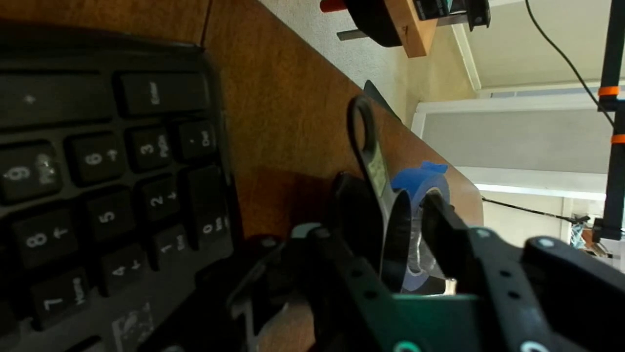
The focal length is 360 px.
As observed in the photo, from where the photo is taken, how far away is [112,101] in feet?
0.387

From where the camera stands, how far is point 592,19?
7.845 ft

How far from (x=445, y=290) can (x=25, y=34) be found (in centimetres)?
39.5

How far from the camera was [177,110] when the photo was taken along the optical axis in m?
0.137

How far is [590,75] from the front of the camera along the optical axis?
2867mm

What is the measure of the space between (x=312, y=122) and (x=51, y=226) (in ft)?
0.533

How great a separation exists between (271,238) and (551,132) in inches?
92.26

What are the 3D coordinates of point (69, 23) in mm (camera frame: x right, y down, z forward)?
(-83, -52, 121)

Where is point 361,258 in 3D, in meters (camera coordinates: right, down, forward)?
(0.013, 0.023, 0.103)

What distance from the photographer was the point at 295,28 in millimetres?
1334

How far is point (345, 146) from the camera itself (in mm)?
276

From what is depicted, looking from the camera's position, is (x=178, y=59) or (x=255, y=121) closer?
(x=178, y=59)

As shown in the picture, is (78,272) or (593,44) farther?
(593,44)

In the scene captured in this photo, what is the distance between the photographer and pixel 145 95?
0.409 feet

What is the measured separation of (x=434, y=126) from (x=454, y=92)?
2.970ft

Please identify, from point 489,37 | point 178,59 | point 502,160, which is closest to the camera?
point 178,59

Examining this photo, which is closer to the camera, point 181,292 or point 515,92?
point 181,292

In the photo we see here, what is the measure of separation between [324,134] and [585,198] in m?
2.160

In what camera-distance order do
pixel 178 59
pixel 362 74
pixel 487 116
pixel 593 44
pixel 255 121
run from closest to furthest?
pixel 178 59, pixel 255 121, pixel 362 74, pixel 487 116, pixel 593 44

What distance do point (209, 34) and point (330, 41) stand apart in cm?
145.3

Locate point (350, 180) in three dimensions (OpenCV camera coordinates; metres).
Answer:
(0.021, 0.002, 0.214)

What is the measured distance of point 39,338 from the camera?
104 millimetres

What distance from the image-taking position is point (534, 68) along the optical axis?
10.076 ft
